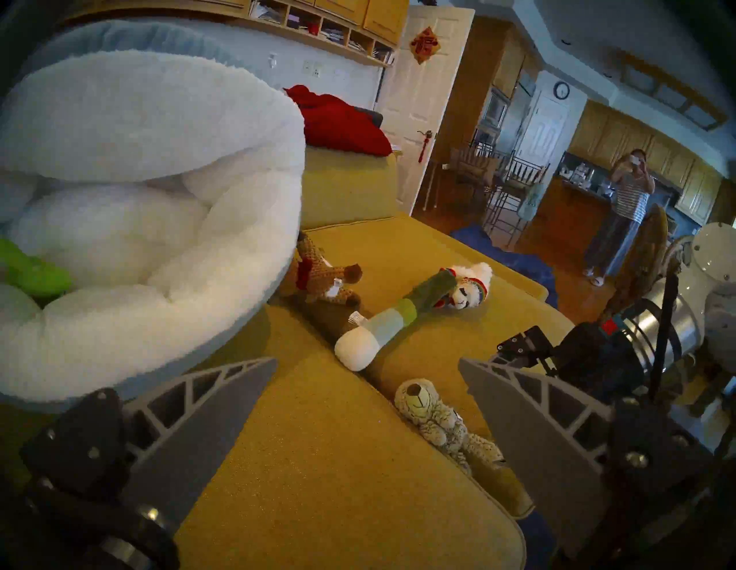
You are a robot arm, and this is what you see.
From the camera, how far is the person at pixel [629, 198]?
A: 2647 millimeters
B: 4205 millimeters
Answer: A
Which of these two is further from the camera: pixel [450, 193], pixel [635, 370]?
A: pixel [635, 370]
B: pixel [450, 193]
Answer: B
Based on this photo, what's the distance between pixel [450, 193] and the person at pixel [629, 198]?
A: 6641 millimeters
B: 3096 millimeters
C: 2114 millimeters
D: 4534 millimeters
Answer: C
Figure out whether pixel [389, 365] or pixel [472, 379] is nearer the camera.
A: pixel [472, 379]
B: pixel [389, 365]
Answer: A
What's the camera depth reading for pixel [254, 534]?
A: 192 millimeters
B: 91 millimeters
C: 43 millimeters
Answer: A
Depth of pixel [325, 541] from the viewer?
A: 202 millimeters
B: 711 millimeters
C: 379 millimeters
Answer: A
What's the camera's distance to pixel [399, 519]?
A: 402 millimeters
B: 701 millimeters
C: 231 millimeters
D: 1222 millimeters
Answer: C
